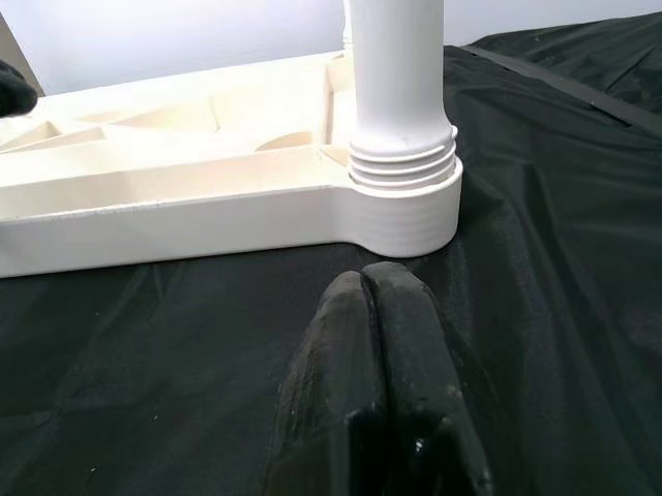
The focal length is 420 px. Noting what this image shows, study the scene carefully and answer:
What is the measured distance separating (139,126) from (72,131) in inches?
2.46

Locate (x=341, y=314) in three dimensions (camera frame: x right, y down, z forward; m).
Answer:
(0.002, 0.012, 0.071)

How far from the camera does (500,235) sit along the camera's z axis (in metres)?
0.209

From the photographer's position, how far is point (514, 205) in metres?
0.227

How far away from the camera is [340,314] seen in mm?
71

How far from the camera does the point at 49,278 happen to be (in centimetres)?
24.3

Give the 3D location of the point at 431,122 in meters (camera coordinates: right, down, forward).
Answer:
(0.042, -0.050, 0.175)

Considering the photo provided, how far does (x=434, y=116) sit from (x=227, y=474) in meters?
0.156

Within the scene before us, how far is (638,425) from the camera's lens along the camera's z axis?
0.129m

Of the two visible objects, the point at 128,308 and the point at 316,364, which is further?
the point at 128,308

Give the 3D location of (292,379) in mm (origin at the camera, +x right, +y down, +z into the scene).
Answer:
(-6, 23, 68)

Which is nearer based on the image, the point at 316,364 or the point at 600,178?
the point at 316,364

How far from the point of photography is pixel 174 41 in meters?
0.545

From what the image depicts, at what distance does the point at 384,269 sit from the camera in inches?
3.49

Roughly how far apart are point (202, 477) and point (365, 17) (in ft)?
0.565

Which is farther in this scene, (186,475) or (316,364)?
(186,475)

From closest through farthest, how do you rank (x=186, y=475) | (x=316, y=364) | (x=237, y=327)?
(x=316, y=364), (x=186, y=475), (x=237, y=327)

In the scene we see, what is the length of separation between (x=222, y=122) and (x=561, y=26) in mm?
438

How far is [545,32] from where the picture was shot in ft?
1.719

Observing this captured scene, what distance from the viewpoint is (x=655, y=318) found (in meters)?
0.161

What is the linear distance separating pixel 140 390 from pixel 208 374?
0.028 m

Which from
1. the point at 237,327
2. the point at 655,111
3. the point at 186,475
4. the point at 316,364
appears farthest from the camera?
the point at 655,111

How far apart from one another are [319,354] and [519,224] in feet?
0.596
